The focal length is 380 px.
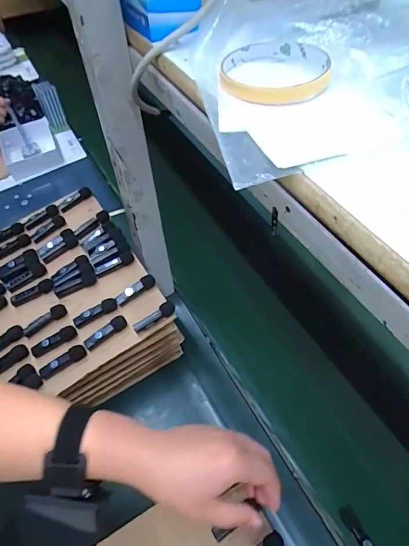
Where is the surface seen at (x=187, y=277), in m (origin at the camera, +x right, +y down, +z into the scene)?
(-0.042, 0.011, 0.951)

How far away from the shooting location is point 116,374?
1.862 ft

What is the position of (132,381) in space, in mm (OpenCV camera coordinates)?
(-115, 174, 616)

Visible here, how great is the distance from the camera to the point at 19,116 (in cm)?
108.7

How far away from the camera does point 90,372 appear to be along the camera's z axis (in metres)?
0.530

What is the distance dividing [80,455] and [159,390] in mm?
317

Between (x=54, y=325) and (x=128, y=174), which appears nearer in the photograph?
(x=128, y=174)

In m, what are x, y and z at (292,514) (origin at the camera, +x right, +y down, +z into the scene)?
(0.115, 0.318, 0.506)

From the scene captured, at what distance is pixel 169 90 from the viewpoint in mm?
338

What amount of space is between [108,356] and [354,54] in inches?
17.58

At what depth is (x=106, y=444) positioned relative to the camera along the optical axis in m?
0.322

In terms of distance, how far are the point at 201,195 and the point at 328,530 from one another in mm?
671

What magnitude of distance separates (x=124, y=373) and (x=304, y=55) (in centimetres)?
47.1

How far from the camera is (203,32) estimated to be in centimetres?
32.6

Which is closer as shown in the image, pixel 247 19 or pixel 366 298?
pixel 366 298

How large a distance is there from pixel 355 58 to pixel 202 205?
63.1 cm

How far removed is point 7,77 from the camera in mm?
1209

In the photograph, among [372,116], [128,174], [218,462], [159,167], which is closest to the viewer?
[372,116]

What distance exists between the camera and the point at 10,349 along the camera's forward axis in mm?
550

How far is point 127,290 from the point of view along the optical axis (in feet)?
1.855

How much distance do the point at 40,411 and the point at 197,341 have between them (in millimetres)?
376

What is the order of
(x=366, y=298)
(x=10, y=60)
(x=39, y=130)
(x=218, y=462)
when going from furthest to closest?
(x=10, y=60), (x=39, y=130), (x=218, y=462), (x=366, y=298)
